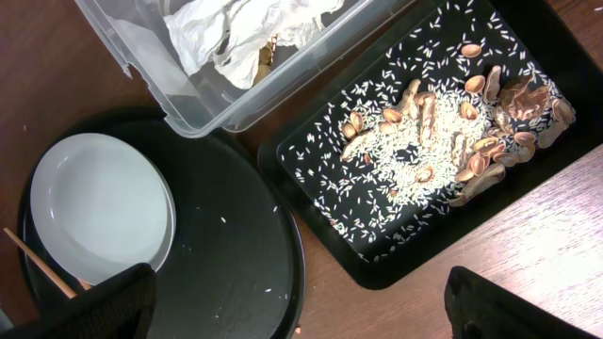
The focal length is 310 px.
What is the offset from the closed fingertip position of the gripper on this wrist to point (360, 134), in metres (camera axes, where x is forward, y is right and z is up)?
(0.217, 0.063, 0.070)

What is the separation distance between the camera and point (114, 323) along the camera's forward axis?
0.08m

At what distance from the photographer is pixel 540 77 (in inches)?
11.02

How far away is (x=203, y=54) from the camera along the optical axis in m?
0.30

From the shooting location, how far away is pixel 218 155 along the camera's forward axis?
1.113ft

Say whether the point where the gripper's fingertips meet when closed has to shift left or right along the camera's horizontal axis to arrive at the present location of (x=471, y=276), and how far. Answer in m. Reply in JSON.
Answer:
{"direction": "right", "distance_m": 0.047}

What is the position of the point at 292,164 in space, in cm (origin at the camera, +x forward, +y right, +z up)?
(32.9, -0.7, 0.5)

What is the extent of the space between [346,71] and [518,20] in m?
0.16

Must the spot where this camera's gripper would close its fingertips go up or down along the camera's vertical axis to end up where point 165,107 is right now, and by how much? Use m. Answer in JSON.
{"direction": "up", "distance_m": 0.083}

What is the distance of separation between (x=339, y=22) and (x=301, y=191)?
0.567 feet

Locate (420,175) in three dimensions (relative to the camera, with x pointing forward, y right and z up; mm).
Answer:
(310, 124, -7)

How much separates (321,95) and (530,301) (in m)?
0.30

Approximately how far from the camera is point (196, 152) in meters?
0.34

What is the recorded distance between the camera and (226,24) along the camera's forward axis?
0.948ft

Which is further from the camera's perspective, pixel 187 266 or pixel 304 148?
pixel 187 266

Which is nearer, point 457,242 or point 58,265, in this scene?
point 457,242

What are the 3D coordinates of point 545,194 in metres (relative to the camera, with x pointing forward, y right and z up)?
(0.295, 0.240, -0.025)

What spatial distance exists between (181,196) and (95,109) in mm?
146

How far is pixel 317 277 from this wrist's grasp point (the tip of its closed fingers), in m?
0.27

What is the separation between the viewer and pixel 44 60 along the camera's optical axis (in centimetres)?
36.1

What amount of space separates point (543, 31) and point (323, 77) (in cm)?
19.5

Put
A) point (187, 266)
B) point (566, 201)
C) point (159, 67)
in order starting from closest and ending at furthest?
point (159, 67) < point (566, 201) < point (187, 266)

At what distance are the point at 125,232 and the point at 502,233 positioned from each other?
42.3 cm

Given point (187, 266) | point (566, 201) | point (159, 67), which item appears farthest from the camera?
point (187, 266)

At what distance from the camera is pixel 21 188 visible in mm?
393

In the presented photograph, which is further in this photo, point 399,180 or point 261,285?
point 261,285

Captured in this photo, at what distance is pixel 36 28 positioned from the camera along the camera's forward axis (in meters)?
0.36
